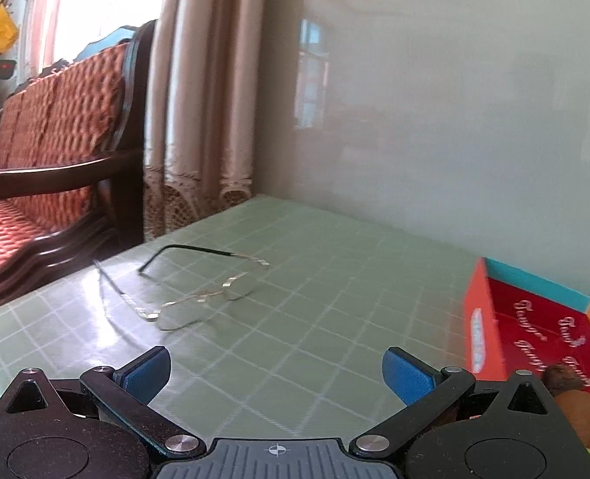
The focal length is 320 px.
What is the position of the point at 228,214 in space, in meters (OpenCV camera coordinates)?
(-0.099, -0.038, 0.482)

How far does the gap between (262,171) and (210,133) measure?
132 millimetres

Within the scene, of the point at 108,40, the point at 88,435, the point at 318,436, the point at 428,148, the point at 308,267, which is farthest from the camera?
the point at 108,40

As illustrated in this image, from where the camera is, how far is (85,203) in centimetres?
61.8

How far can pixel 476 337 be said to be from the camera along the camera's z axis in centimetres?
22.2

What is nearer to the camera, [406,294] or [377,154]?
[406,294]

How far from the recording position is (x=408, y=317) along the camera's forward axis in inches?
11.32

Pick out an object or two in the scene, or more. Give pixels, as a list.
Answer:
- wooden sofa [38,166]
- tan fruit [582,414]
- dark brown fruit [560,377]

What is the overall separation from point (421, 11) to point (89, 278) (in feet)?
2.00

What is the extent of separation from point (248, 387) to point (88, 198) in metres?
0.63

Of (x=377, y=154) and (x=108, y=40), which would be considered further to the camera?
(x=108, y=40)

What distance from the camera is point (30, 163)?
2.733 feet

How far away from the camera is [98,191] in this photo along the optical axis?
615 mm

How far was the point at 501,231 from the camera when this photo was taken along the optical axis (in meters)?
0.46

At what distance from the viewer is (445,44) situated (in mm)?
416

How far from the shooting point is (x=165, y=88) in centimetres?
50.6

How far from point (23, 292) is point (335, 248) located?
57.3cm

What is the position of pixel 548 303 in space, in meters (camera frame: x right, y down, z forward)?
(0.286, 0.062, 0.278)
